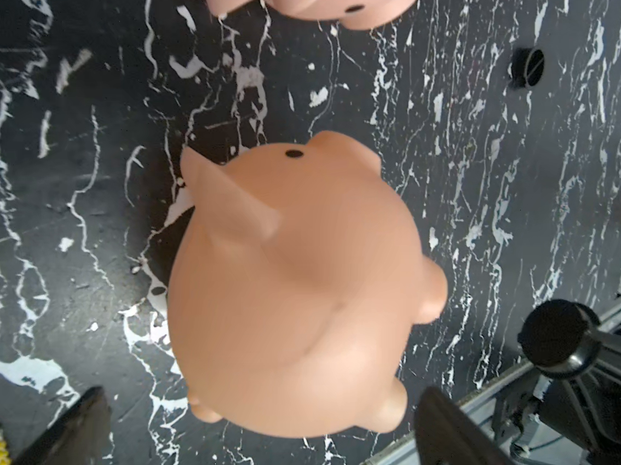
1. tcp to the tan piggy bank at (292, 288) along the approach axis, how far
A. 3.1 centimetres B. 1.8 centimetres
A
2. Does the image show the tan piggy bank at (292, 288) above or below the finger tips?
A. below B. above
B
